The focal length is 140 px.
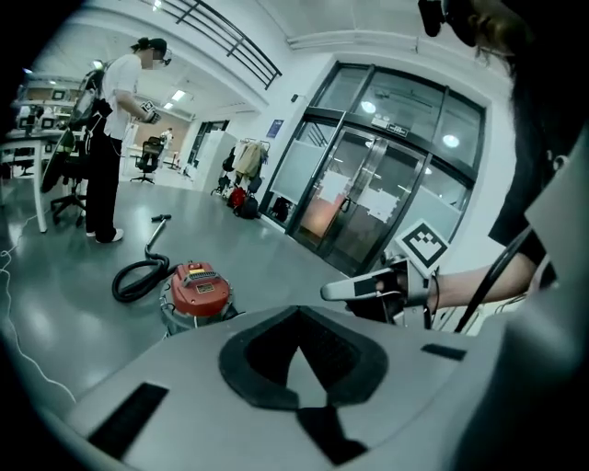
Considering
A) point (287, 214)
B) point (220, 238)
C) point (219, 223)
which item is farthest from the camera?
point (287, 214)

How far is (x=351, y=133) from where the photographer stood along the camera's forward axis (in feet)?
7.091

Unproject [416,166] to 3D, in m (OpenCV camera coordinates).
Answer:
(1.933, -1.132, 1.709)

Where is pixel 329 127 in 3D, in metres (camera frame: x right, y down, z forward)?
(0.653, -2.261, 2.407)

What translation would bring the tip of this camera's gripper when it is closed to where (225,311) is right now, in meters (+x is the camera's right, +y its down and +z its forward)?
(-0.285, 0.234, 0.349)

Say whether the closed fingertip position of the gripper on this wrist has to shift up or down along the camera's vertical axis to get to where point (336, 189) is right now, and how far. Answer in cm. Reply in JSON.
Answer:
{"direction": "up", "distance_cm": 91.6}

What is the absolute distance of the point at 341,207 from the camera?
237.9 cm

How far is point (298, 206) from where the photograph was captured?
273.5cm

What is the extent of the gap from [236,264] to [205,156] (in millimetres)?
3643

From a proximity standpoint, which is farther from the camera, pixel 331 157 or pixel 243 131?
pixel 243 131

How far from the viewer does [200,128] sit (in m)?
4.862

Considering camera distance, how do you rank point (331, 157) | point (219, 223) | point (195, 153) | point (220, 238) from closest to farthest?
point (220, 238), point (219, 223), point (331, 157), point (195, 153)

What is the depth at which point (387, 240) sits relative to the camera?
6.593 ft

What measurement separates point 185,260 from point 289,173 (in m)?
2.552

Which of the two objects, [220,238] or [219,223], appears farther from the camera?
[219,223]

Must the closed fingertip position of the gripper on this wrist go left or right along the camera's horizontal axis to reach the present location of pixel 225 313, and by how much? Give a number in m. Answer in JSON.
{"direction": "left", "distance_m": 0.284}

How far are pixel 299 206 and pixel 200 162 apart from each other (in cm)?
335.3

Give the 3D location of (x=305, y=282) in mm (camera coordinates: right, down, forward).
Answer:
(93, 565, 1636)

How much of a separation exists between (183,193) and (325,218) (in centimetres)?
288.6

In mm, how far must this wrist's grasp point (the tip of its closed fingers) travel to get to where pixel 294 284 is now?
1485

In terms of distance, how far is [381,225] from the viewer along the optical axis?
2090mm

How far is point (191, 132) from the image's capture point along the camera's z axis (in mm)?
5033

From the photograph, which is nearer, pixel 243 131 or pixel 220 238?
pixel 220 238

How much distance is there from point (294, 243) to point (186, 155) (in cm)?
735.6

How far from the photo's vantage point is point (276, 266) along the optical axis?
169.1 centimetres

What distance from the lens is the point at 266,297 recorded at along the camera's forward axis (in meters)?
1.153

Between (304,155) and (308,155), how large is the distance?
0.338 ft
